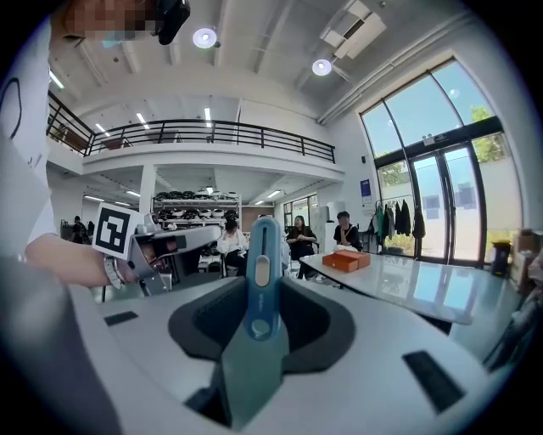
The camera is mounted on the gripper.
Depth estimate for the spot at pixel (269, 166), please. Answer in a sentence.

The depth of the spot at pixel (269, 166) is 2.90m.

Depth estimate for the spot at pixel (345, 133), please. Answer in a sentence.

The depth of the spot at pixel (345, 133) is 3.32m.

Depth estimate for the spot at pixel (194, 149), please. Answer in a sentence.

The depth of the spot at pixel (194, 149) is 2.29m.

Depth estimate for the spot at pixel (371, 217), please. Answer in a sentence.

The depth of the spot at pixel (371, 217) is 2.85m.

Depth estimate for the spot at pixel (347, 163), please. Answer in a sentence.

The depth of the spot at pixel (347, 163) is 3.46m.

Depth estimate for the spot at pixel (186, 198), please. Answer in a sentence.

The depth of the spot at pixel (186, 198) is 2.44m.

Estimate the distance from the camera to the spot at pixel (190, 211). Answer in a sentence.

The photo places the spot at pixel (190, 211) at a depth of 2.56m.

